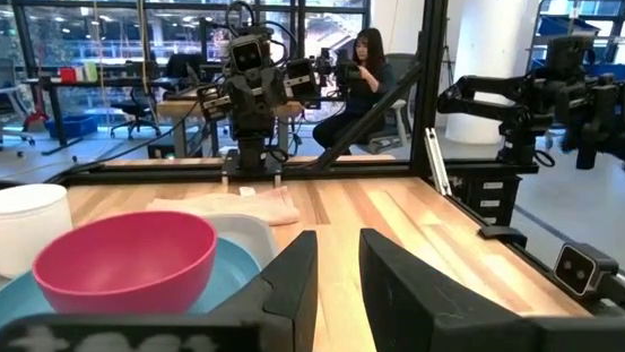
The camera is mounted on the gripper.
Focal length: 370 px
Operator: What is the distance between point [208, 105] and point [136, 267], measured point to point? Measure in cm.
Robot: In the real scene, point [208, 105] and point [136, 267] are separated by 29.4 centimetres, point to point.
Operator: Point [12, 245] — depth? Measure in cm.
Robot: Point [12, 245] sits 39.5 centimetres from the camera.
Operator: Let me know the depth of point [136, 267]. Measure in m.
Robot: The distance from the camera to point [136, 267] is 0.373 metres.
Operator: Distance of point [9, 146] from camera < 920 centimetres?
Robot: Yes
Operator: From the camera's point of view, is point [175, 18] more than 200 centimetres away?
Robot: Yes
